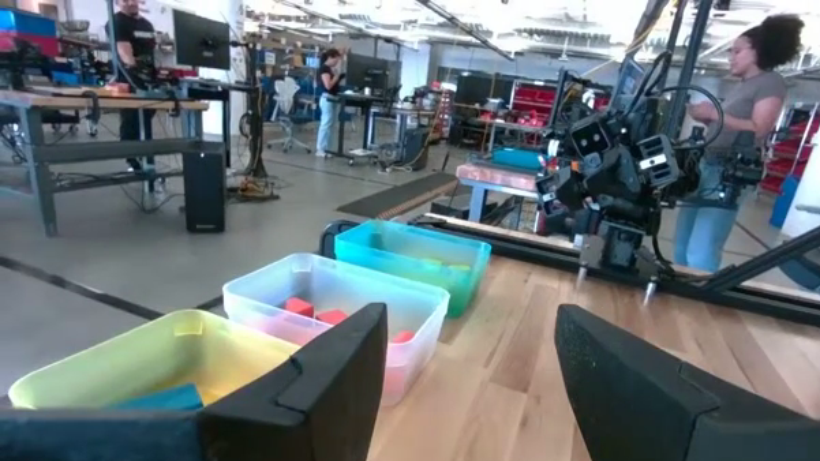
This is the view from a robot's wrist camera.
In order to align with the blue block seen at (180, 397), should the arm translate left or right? Left.
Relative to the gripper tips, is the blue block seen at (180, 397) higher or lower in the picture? Lower.
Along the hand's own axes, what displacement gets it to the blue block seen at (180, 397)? 187 millimetres left, 140 millimetres down and 148 millimetres forward.
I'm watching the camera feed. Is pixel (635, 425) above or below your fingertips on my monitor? Below.
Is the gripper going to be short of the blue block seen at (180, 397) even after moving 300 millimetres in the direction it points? Nope.
